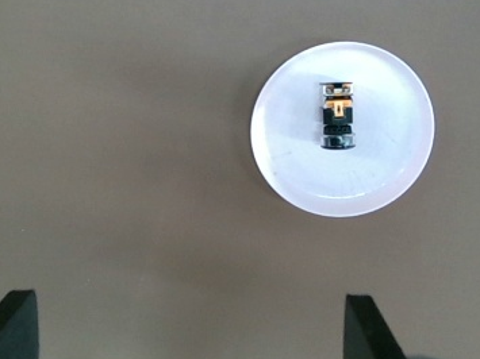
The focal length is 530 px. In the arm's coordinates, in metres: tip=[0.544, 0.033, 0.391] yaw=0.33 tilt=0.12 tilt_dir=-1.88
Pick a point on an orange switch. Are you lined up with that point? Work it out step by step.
Orange switch: pixel (338, 116)
Going straight down, the gripper lands at: (242, 94)
Error right in the picture ≈ 0.095 m
Error up in the picture ≈ -0.016 m
Picture right, in the arm's axes = (cos(yaw), sin(yaw)) = (cos(0.33), sin(0.33)) = (0.946, 0.324)
Picture up, in the arm's axes = (-sin(yaw), cos(yaw)) = (-0.324, 0.946)
Move = error right × picture right + error up × picture up = 0.095 × (0.946, 0.324) + (-0.016) × (-0.324, 0.946) = (0.095, 0.016) m
Goal = tip + move = (0.544, 0.033) + (0.095, 0.016) = (0.639, 0.049) m
Distance to move = √(0.095² + 0.016²) = 0.096 m
Lined up (within 0.02 m)? 0.096 ≥ 0.02, so no
